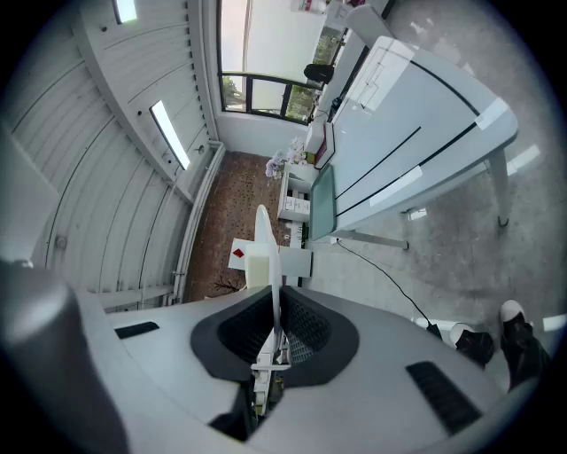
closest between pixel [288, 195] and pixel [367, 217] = pixel [367, 217]
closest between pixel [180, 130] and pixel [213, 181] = pixel [180, 130]
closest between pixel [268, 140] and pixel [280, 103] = pixel [280, 103]
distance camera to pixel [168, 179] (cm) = 186
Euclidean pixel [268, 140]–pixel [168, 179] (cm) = 261
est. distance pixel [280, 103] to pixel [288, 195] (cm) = 226
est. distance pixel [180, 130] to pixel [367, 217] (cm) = 317
